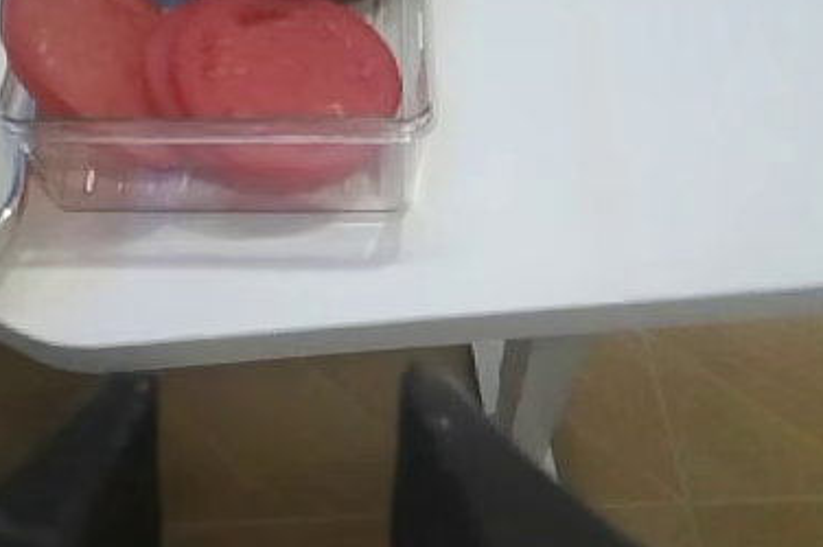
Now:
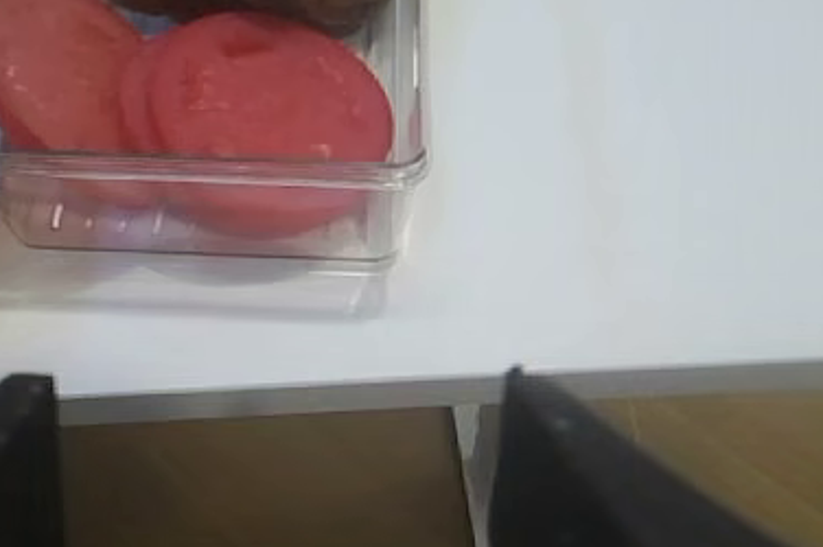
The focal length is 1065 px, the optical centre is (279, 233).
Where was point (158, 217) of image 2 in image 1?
[184, 178]
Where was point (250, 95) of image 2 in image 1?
[265, 60]
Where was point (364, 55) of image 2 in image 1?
[372, 19]
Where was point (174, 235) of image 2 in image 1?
[199, 194]
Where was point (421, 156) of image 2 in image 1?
[427, 110]
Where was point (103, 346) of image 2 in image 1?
[139, 299]
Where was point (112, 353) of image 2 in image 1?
[147, 304]
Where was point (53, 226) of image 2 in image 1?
[87, 190]
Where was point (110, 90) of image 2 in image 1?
[134, 61]
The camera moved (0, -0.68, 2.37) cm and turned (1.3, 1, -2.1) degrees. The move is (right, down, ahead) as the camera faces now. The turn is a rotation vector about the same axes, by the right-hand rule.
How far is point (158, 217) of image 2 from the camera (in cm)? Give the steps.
Match in image 1: (184, 178)
Lens distortion: small
Corrected for the turn = (184, 178) rotated by (-1.3, -1, 2.1) degrees = (167, 198)
Parallax in y = 198 - 217 = -19 px
Pixels from centre = 198 - 233 = -35 px
Depth = (focal length * move down - pixels from centre * move ahead) / parallax = (1065 * (-0.68) - (-35) * 2.37) / (-19) = (-724.2 - (-82.95)) / (-19) = -641.25 / (-19) = 33.8 cm
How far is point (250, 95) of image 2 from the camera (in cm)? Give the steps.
Match in image 1: (265, 60)
Lens distortion: small
Corrected for the turn = (265, 60) rotated by (-1.3, -1, 2.1) degrees = (252, 84)
Parallax in y = 84 - 95 = -11 px
Pixels from centre = 84 - 233 = -149 px
Depth = (focal length * move down - pixels from centre * move ahead) / parallax = (1065 * (-0.68) - (-149) * 2.37) / (-11) = (-724.2 - (-353.13)) / (-11) = -371.07 / (-11) = 33.7 cm
